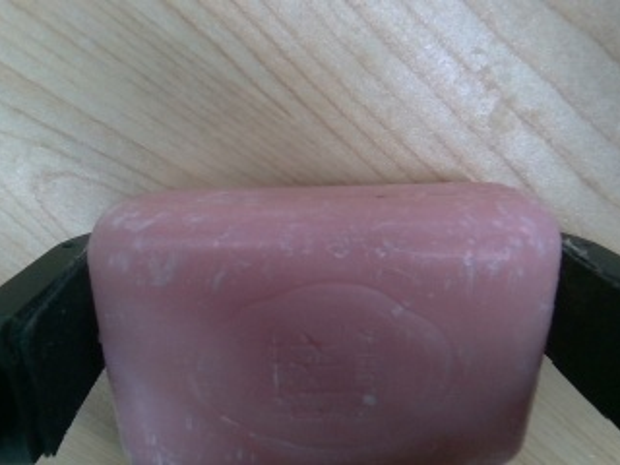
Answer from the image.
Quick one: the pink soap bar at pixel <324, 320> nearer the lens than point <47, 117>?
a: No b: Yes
b
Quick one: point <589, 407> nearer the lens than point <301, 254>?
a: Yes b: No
b
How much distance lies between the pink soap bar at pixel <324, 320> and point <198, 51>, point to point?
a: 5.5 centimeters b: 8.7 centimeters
a
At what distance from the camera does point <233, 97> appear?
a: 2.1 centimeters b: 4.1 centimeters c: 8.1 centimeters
c
